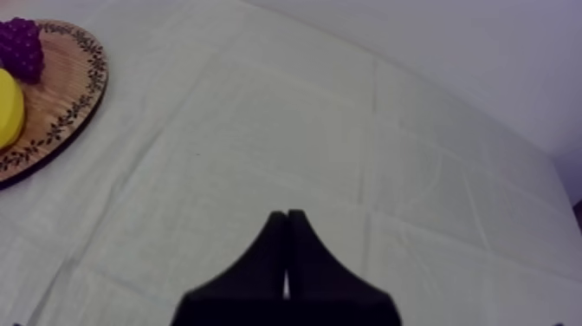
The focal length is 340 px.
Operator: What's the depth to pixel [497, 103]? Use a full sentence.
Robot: Relative to the camera, pixel [497, 103] sits at a depth of 59.2 centimetres.
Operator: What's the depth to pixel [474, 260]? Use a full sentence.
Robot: Relative to the camera, pixel [474, 260] sits at a depth of 33.8 centimetres.
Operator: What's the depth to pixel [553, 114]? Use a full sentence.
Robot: Relative to the camera, pixel [553, 114] sits at a depth of 57.2 centimetres.
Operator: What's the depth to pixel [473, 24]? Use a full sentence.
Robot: Relative to the camera, pixel [473, 24] sits at a depth of 51.6 centimetres.
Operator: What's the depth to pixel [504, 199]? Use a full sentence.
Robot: Relative to the camera, pixel [504, 199] sits at a depth of 43.9 centimetres.
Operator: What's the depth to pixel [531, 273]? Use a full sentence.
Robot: Relative to the camera, pixel [531, 273] sits at a depth of 35.0 centimetres.
